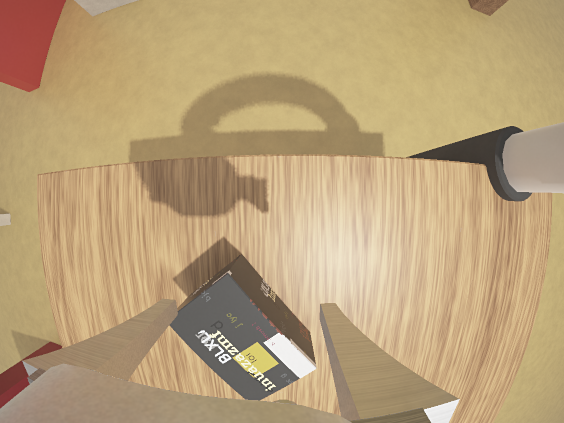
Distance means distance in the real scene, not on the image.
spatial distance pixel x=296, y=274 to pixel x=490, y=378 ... 358 millimetres
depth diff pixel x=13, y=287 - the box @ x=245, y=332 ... 746 millimetres
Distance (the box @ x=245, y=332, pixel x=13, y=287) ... 1740 millimetres
